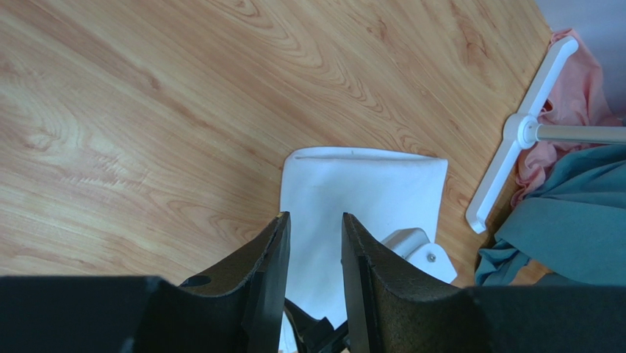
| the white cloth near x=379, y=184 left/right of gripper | right |
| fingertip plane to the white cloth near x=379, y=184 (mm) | 186 |
